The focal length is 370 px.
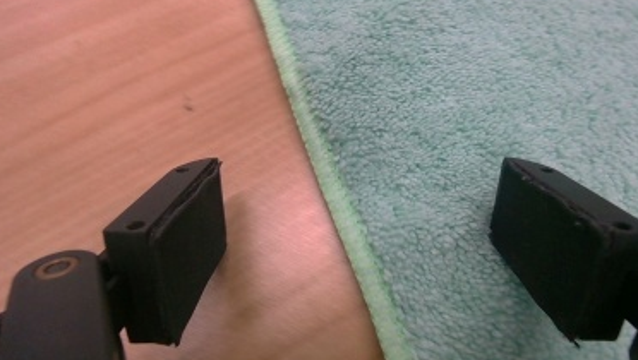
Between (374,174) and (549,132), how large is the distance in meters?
0.056

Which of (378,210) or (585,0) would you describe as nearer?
(378,210)

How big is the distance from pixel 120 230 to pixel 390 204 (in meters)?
0.070

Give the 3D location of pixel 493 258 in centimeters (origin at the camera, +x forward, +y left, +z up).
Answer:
(9.6, -4.6, -2.1)

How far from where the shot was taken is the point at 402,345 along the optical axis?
9.4 cm

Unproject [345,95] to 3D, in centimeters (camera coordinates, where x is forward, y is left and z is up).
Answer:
(12.2, -0.9, 2.8)

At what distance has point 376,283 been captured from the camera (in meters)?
0.100

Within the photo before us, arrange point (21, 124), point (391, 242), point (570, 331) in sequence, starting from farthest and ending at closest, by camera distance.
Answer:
point (21, 124), point (391, 242), point (570, 331)

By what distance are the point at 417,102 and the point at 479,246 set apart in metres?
0.049

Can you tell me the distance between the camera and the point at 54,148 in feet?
0.394

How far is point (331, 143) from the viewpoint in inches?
4.56

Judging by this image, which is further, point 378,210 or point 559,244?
point 378,210

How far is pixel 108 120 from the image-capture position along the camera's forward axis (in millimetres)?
123

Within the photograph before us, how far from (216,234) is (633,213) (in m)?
0.114

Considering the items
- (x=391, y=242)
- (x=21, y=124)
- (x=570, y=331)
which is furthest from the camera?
(x=21, y=124)

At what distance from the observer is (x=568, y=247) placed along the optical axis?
68 mm

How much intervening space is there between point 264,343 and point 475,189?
7.3 cm

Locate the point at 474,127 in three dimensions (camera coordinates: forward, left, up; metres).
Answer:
(0.116, -0.049, 0.017)

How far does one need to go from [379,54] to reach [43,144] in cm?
11.2

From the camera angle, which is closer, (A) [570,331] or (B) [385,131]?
(A) [570,331]

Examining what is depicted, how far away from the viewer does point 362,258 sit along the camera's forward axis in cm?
10.2

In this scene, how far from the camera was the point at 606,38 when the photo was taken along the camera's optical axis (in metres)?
0.126

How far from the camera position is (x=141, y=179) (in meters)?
0.115
